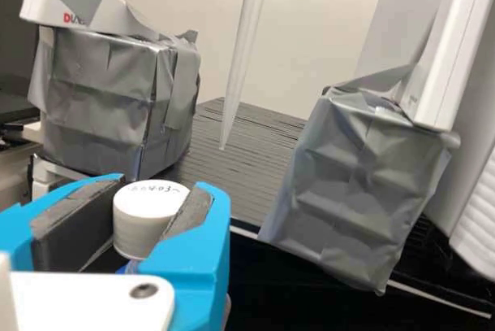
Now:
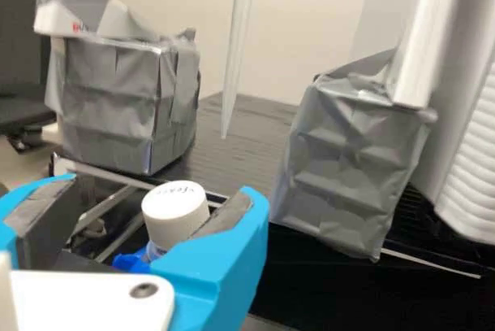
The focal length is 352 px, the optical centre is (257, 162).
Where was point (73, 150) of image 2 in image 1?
[55, 152]
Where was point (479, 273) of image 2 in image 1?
[489, 312]
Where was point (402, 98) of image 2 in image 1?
[424, 119]
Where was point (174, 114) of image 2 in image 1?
[168, 119]
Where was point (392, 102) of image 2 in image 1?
[412, 122]
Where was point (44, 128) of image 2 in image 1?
[26, 126]
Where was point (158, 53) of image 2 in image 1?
[156, 51]
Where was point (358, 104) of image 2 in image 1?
[374, 122]
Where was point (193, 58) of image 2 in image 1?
[194, 60]
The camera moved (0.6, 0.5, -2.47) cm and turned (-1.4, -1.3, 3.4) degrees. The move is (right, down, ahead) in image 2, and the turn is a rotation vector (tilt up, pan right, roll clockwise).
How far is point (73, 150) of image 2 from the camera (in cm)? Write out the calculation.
Same point in image 1: (55, 152)
Lens distortion: small
Corrected for the turn = (55, 152) rotated by (1.4, 1.3, -3.4) degrees = (65, 155)
Disparity in x = 65 − 73 = -8 px, too small to triangulate
Estimated depth ≈ 32.8 cm
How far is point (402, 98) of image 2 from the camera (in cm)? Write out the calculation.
Same point in image 1: (424, 119)
Lens distortion: small
Corrected for the turn = (424, 119) rotated by (1.4, 1.3, -3.4) degrees = (431, 99)
Disparity in x = 431 − 402 = 29 px
Pixels from centre = 431 − 257 = 174 px
Depth = (focal length × move right − pixels from centre × move ahead) / disparity = (352 × 0.6 − 174 × (-2.47)) / 29 = (211.2 − (-429.78)) / 29 = 640.98 / 29 = 22.1 cm
